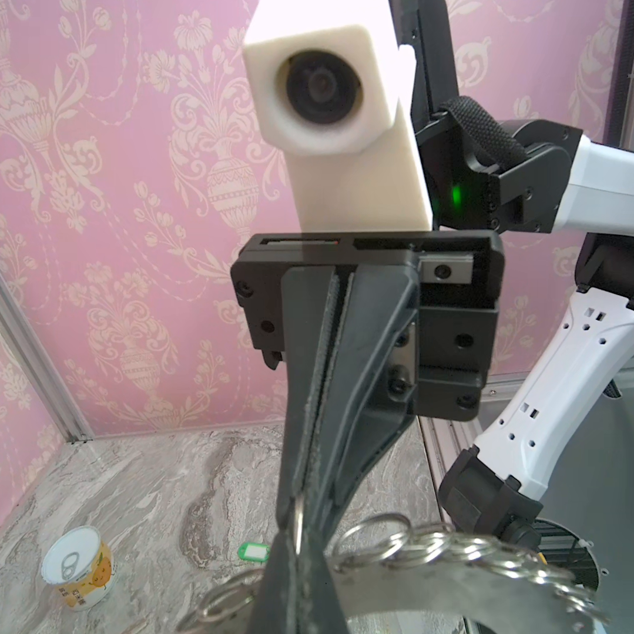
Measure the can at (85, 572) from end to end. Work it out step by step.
Physical span ≈ 9.4 cm
Opposite edges: (57, 541), (105, 594)
Apparent span = √((105 − 57)² + (594 − 541)²) = 72 px
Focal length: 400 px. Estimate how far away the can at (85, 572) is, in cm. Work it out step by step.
Depth = focal length × physical span / apparent span = 400 × 9.4 / 72 = 52.2 cm
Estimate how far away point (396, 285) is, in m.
0.127
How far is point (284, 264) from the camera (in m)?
0.146
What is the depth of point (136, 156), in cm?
59.9
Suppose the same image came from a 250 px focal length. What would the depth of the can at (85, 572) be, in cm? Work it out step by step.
Depth = focal length × physical span / apparent span = 250 × 9.4 / 72 = 32.6 cm
